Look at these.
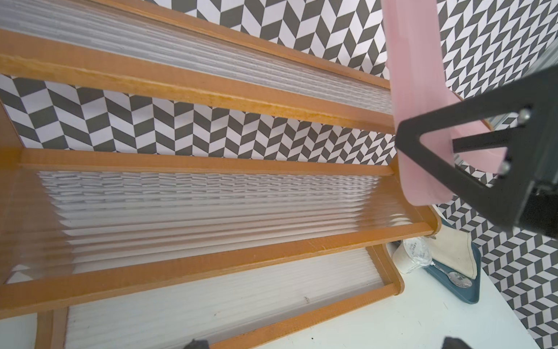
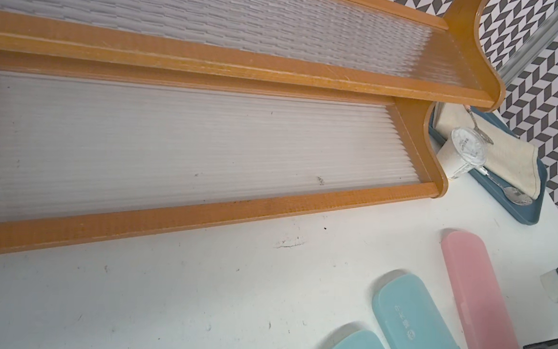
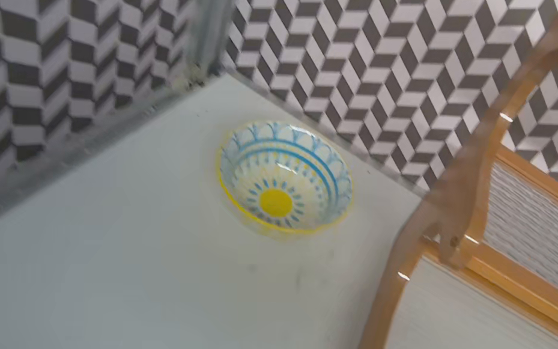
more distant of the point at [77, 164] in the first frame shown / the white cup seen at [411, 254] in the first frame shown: the white cup seen at [411, 254] in the first frame shown
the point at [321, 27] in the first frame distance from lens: 37.4 cm
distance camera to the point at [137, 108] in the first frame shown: 37.3 cm
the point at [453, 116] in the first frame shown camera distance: 12.7 cm
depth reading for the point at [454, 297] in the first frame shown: 47.9 cm
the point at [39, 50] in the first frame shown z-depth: 13.3 cm
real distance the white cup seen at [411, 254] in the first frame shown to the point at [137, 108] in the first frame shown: 52.2 cm
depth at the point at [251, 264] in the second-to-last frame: 33.5 cm
